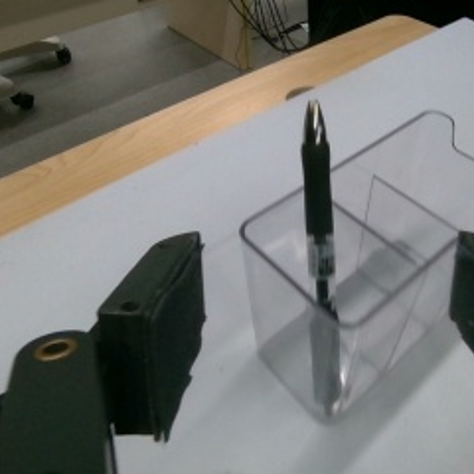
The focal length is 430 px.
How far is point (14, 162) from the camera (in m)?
1.343
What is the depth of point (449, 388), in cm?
22.7
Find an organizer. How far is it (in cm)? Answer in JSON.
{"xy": [397, 230], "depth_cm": 21.9}
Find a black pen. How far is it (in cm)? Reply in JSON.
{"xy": [315, 153], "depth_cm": 16.9}
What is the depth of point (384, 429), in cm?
21.3
